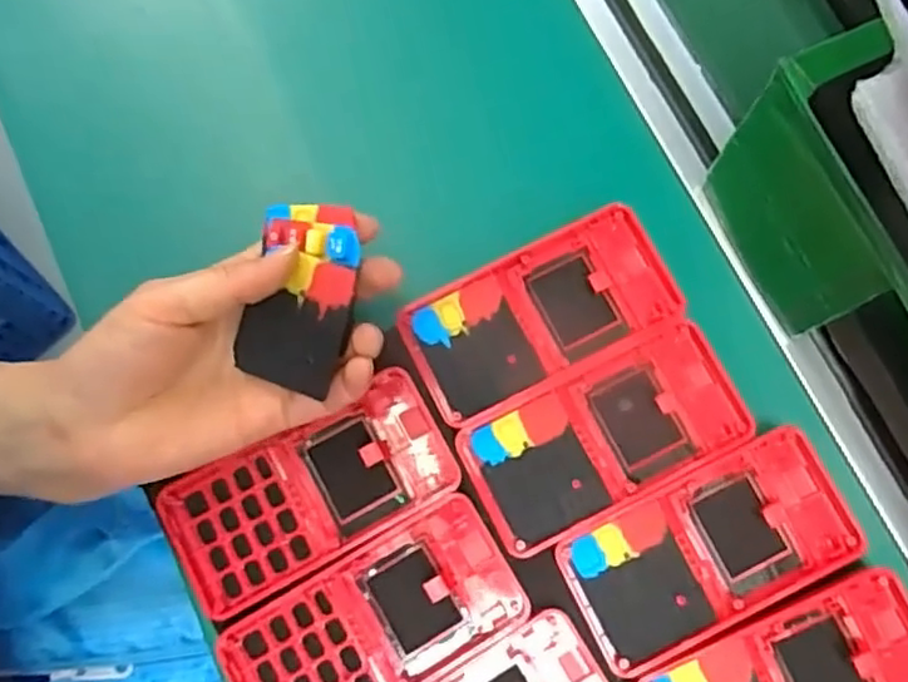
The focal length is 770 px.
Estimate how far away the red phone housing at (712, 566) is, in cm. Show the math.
Endpoints: (583, 617), (833, 484)
Real size: about 12.1 cm
Size in pixels = sqrt((833 - 583)^2 + (617 - 484)^2) = 283 px
Depth = focal length * real size / size in pixels = 770 * 12.1 / 283 = 32.9 cm
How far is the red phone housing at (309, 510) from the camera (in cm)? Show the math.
Endpoints: (180, 562), (435, 420)
Real size: about 13.0 cm
Size in pixels = sqrt((435 - 180)^2 + (562 - 420)^2) = 292 px
Depth = focal length * real size / size in pixels = 770 * 13.0 / 292 = 34.3 cm
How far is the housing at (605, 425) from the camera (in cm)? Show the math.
Endpoints: (477, 504), (724, 369)
Real size: about 12.5 cm
Size in pixels = sqrt((724 - 477)^2 + (504 - 369)^2) = 281 px
Depth = focal length * real size / size in pixels = 770 * 12.5 / 281 = 34.3 cm
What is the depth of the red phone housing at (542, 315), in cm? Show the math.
Endpoints: (419, 375), (660, 255)
Real size: about 12.3 cm
Size in pixels = sqrt((660 - 419)^2 + (375 - 255)^2) = 269 px
Depth = focal length * real size / size in pixels = 770 * 12.3 / 269 = 35.2 cm
